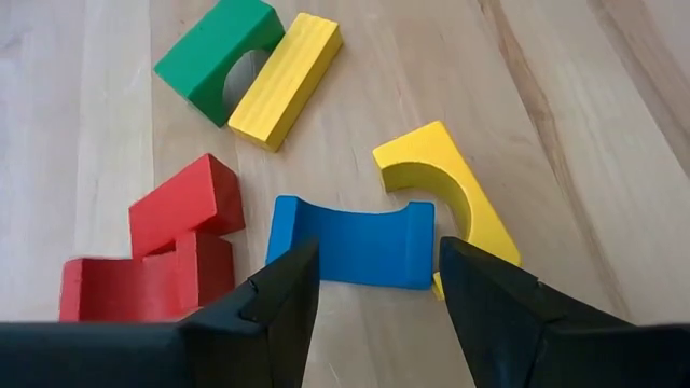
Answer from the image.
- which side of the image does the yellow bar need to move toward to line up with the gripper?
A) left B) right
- B) right
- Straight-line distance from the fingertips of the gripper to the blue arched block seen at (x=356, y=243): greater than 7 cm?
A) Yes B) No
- B) No
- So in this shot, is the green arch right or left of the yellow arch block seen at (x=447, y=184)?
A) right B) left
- B) left
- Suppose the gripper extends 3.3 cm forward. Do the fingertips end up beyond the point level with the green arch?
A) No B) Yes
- A) No
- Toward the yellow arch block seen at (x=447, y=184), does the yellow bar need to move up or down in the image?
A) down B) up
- A) down
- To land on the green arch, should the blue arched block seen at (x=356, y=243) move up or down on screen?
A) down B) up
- B) up
